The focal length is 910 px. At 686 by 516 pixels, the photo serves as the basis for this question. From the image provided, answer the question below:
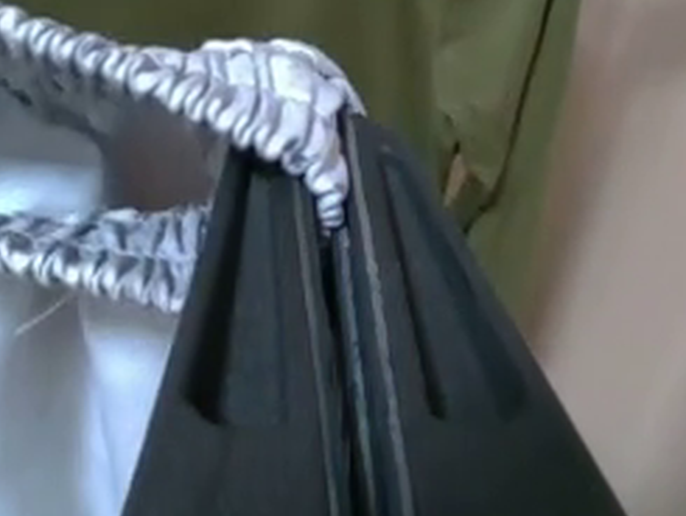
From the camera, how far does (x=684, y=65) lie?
0.58 meters

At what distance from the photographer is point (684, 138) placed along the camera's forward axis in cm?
61.6

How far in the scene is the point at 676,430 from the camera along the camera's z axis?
0.77 metres

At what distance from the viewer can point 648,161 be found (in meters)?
0.63

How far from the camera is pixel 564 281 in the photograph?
2.300ft

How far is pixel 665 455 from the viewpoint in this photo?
0.79 meters

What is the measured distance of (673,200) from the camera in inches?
25.39
